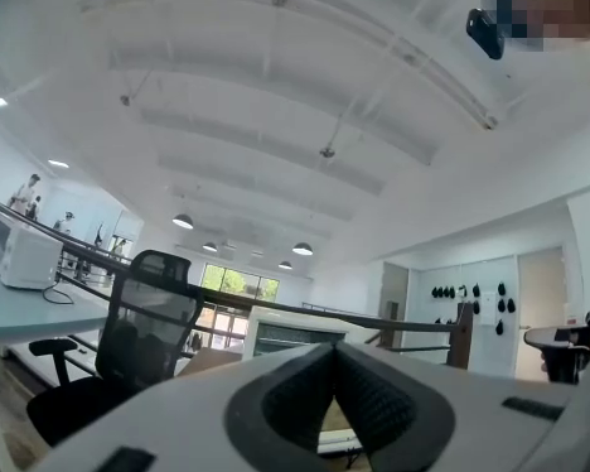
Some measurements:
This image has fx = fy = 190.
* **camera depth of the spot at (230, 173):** 4.48m.
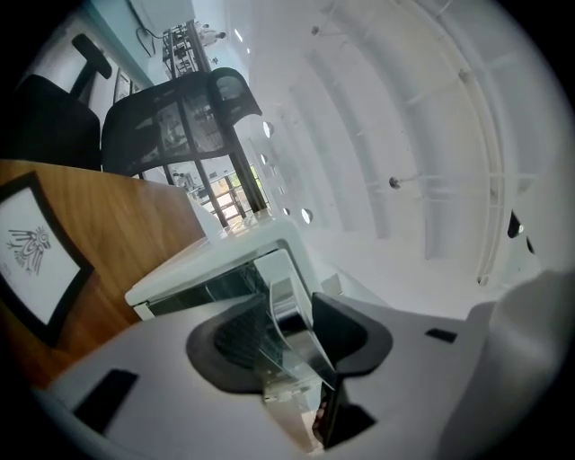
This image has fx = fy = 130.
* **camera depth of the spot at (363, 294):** 2.25m.
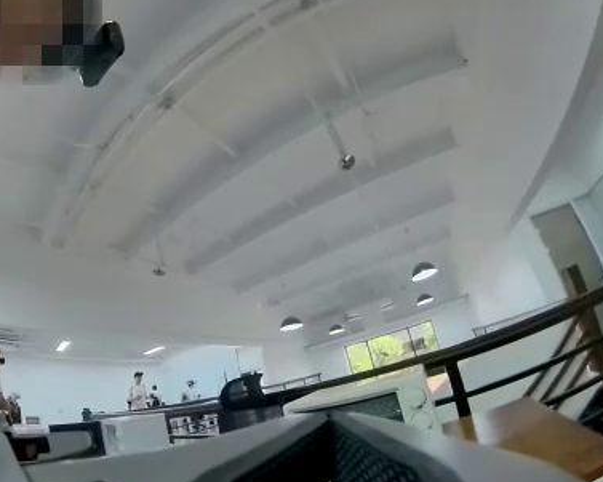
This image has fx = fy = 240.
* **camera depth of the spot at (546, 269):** 2.41m.
